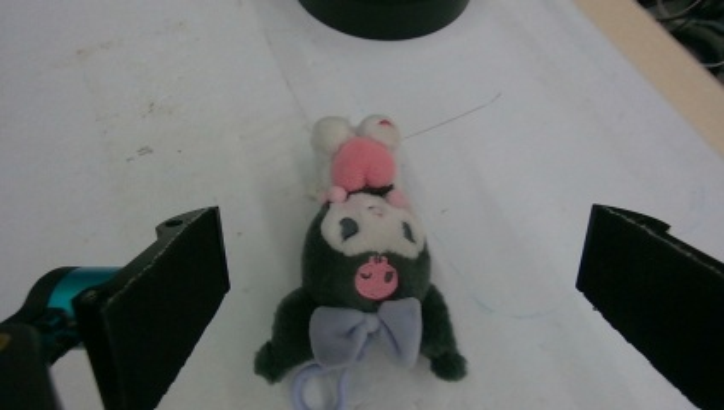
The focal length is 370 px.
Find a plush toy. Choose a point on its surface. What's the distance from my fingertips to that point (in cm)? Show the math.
Where the fingertips would meet: pixel (391, 233), depth ≈ 11.2 cm
Plush toy: pixel (367, 299), depth ≈ 15.5 cm
Ahead = object depth - fingertip depth = 15.5 - 11.2 = 4.3 cm
Right of the fingertips ≈ -0.6 cm
Down from the fingertips ≈ 3.1 cm
Straight-line distance = sqrt(ahead^2 + right^2 + down^2) = sqrt(4.3^2 + (-0.6)^2 + 3.1^2) = 5.3 cm
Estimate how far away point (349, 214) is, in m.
0.164
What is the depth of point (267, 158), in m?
0.230
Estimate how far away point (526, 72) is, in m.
0.267
